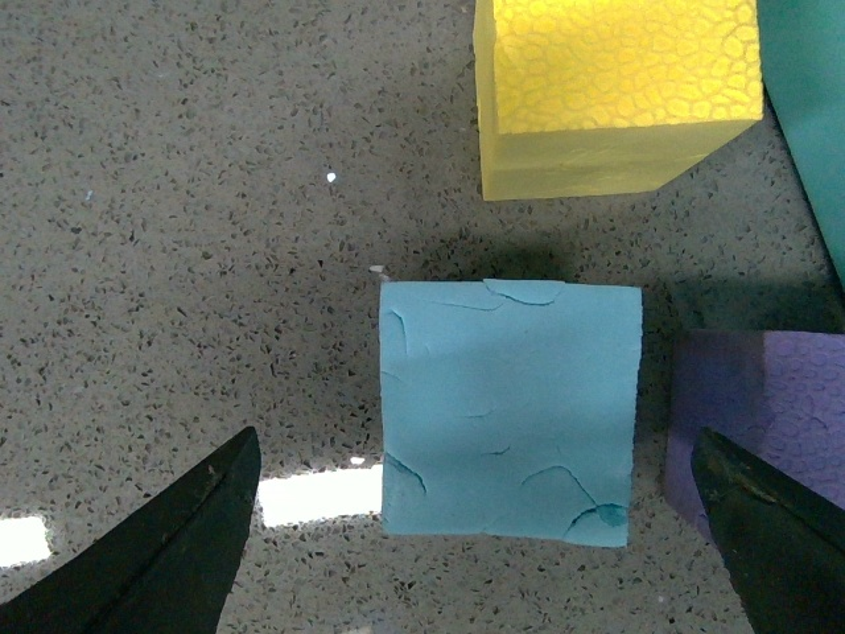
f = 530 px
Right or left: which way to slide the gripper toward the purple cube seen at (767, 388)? right
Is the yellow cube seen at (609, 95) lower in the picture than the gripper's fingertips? no
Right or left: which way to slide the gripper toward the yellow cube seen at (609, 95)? right
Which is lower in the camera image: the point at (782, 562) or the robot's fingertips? the point at (782, 562)
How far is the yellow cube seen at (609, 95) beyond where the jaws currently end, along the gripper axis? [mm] 45
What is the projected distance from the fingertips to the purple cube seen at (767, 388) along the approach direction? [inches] 0.6
